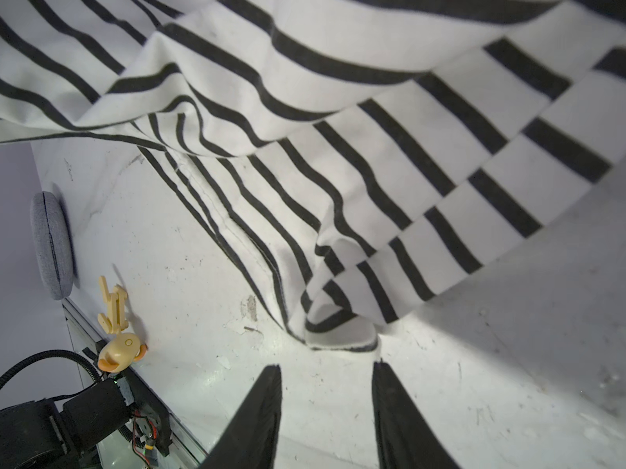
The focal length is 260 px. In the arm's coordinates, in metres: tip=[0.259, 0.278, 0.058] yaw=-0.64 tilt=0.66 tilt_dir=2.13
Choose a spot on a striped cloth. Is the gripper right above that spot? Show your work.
Striped cloth: pixel (364, 173)
Spot straight below the gripper: (370, 322)
Offset right in the image ≈ -0.006 m
Offset up in the image ≈ 0.065 m
Image right, in the arm's axes = (cos(yaw), sin(yaw)) = (cos(-0.64), sin(-0.64)) = (0.802, -0.597)
Image up, in the arm's axes = (-sin(yaw), cos(yaw)) = (0.597, 0.802)
Move = offset right · image right + offset up · image up = -0.006 · (0.802, -0.597) + 0.065 · (0.597, 0.802) = (0.034, 0.056) m
New position = tip + move = (0.259, 0.278) + (0.034, 0.056) = (0.293, 0.334) m
Distance to move = √(0.034² + 0.056²) = 0.066 m
Lined up (within 0.02 m)? 0.066 ≥ 0.02, so no
